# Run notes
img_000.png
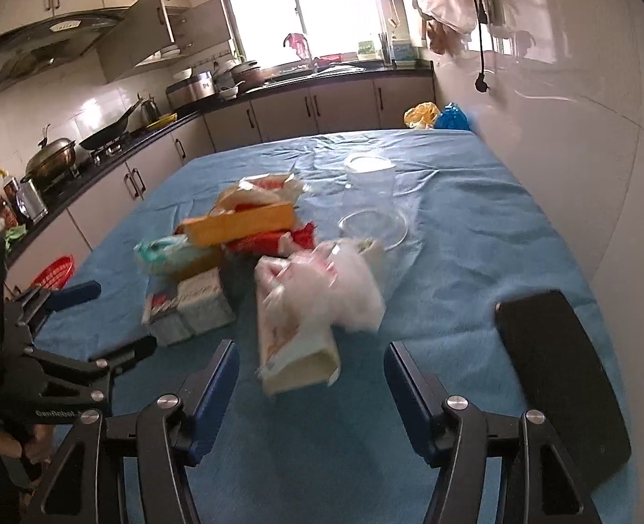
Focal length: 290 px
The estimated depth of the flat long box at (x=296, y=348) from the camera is 16 cm.
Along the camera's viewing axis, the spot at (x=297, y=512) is 11 cm out.
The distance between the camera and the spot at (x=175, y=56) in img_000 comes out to 157 cm.
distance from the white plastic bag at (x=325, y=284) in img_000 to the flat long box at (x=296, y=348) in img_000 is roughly 4 cm
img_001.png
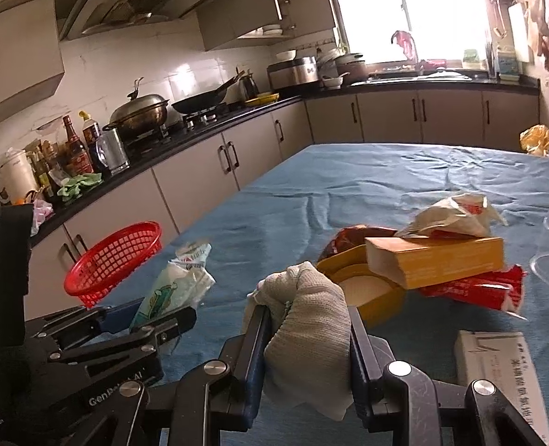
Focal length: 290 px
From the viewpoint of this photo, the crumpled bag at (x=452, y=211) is 17 cm away.
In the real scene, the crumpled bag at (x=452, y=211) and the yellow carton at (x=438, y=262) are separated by 4 cm, point to point.
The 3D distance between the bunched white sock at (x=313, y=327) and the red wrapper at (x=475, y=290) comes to 13 cm.
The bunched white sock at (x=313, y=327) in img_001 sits 9 cm from the camera.
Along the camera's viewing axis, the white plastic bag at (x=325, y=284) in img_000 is 15 cm out.
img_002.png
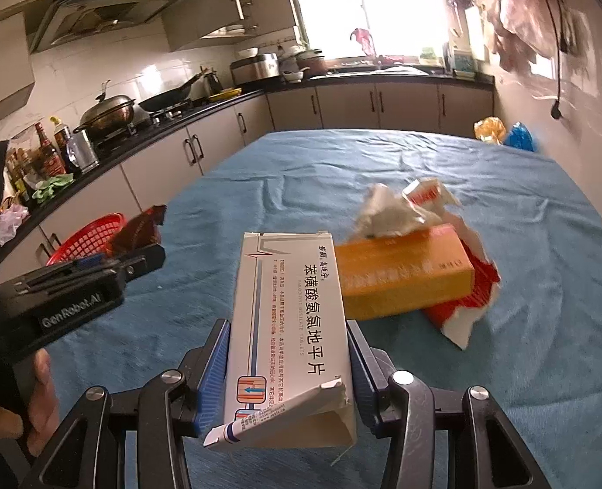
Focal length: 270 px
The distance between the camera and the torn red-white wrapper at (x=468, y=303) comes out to 16 cm.
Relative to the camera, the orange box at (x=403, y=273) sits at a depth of 16 cm.
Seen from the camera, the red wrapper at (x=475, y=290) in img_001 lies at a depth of 15 cm.
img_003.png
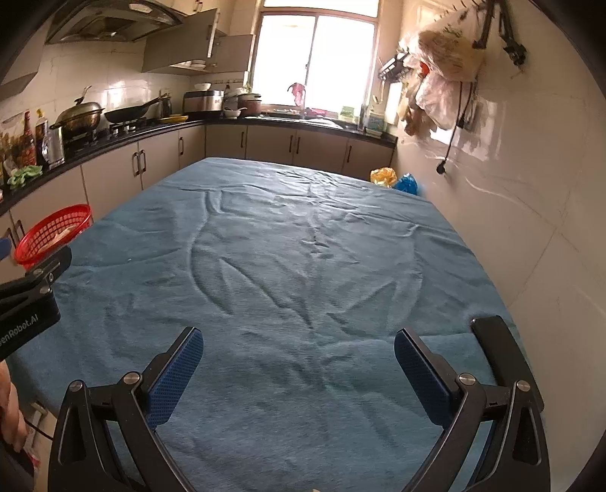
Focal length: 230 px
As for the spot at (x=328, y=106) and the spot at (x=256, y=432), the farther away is the spot at (x=328, y=106).
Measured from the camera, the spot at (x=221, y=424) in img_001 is 6 cm away.
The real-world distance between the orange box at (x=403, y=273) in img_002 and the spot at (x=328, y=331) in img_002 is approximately 8 cm.
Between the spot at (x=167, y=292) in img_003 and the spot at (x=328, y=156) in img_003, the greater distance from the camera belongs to the spot at (x=328, y=156) in img_003.
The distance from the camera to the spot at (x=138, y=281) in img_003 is 21 cm.
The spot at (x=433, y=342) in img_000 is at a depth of 18 cm.
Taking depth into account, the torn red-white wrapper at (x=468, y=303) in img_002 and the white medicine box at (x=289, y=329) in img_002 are 13 cm apart.
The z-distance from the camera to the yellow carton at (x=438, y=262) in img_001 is 16 cm.
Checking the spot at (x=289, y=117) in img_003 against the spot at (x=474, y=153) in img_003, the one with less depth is the spot at (x=474, y=153) in img_003.
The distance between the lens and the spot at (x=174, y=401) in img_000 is 7 cm.
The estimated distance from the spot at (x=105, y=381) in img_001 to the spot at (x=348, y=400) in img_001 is 11 cm.
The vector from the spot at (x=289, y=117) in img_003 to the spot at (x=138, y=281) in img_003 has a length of 203 cm.
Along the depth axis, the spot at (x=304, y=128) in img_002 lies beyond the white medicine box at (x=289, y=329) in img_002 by 156 cm.
